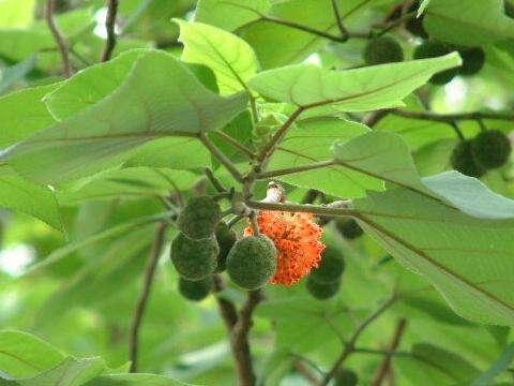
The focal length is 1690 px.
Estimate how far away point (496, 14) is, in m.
0.734
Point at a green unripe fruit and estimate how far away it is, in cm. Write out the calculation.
Pixel: (252, 262)
Edge pixels: (240, 286), (265, 236)
Size in pixels = √((265 − 240)² + (286 − 236)²) = 56 px
True size ≈ 2.1 cm
Distance = focal length × true size / size in pixels = 1690 × 2.1 / 56 = 63.4 cm
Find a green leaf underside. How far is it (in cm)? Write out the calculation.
Pixel: (348, 85)
Edge pixels: (254, 89), (459, 63)
Size in pixels = √((459 − 254)² + (89 − 63)²) = 207 px
True size ≈ 7.2 cm
Distance = focal length × true size / size in pixels = 1690 × 7.2 / 207 = 58.8 cm
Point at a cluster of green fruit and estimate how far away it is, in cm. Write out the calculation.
Pixel: (216, 251)
Edge pixels: (179, 233), (270, 277)
Size in pixels = √((270 − 179)² + (277 − 233)²) = 101 px
True size ≈ 3.8 cm
Distance = focal length × true size / size in pixels = 1690 × 3.8 / 101 = 63.6 cm
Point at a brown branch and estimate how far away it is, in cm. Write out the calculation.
Pixel: (145, 295)
Edge pixels: (130, 371), (162, 222)
Size in pixels = √((162 − 130)² + (371 − 222)²) = 152 px
True size ≈ 8.2 cm
Distance = focal length × true size / size in pixels = 1690 × 8.2 / 152 = 91.2 cm
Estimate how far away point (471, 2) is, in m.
0.738
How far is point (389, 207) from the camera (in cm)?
63.2
